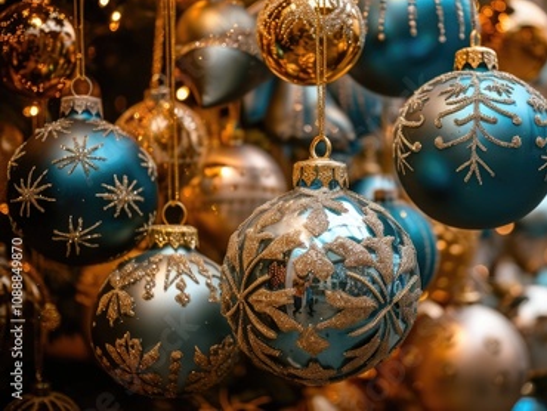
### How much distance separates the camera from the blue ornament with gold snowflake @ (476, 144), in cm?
about 79.6 cm

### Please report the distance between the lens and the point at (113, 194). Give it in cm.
about 82.9 cm

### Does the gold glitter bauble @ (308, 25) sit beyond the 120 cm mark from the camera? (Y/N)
N

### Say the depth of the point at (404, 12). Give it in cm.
about 89.6 cm

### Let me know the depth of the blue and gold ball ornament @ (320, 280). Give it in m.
about 0.746 m

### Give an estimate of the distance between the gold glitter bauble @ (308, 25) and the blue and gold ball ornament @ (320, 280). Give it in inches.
about 5.9 in

